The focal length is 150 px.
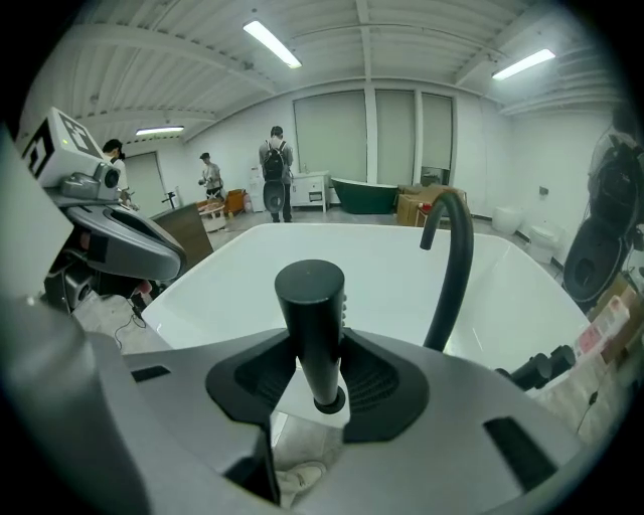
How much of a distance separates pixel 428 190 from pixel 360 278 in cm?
211.9

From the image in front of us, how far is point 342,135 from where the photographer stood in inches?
107.65

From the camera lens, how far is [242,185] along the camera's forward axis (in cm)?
378.4

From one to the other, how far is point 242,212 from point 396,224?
379.1 centimetres

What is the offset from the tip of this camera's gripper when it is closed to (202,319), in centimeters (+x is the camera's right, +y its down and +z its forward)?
(-45.1, 19.5, 35.7)

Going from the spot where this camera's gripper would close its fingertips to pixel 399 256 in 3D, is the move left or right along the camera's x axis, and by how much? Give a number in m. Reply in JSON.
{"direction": "right", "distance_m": 0.403}

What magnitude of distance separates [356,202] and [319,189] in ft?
2.643

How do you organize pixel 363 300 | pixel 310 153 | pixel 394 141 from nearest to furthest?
pixel 363 300, pixel 394 141, pixel 310 153

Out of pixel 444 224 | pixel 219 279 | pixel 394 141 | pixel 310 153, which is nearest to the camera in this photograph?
pixel 219 279

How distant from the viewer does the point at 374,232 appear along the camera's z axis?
2.357 feet

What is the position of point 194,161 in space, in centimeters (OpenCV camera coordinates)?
(-420.2, -304.3, 361.1)

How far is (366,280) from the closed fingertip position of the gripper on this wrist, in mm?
778

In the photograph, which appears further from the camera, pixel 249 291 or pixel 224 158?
pixel 224 158

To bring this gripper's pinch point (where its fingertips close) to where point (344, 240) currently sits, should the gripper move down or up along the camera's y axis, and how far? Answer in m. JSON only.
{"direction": "up", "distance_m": 0.122}

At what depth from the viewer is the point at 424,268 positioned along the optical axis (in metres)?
0.715

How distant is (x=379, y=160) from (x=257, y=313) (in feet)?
11.486

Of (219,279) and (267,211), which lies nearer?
(219,279)

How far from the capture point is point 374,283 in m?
0.830

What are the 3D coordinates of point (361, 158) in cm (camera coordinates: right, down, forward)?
(82.7, -206.6, 290.3)

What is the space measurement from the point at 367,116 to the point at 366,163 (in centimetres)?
98.8

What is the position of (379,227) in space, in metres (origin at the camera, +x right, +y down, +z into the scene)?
(0.284, -0.133, 0.730)

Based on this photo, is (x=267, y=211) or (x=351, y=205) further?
(x=267, y=211)

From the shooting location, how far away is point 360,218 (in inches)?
104.51

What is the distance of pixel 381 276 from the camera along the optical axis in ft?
2.630

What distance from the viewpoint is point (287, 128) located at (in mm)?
2817

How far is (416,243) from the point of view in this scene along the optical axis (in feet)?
2.277

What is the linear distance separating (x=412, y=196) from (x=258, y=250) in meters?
2.266
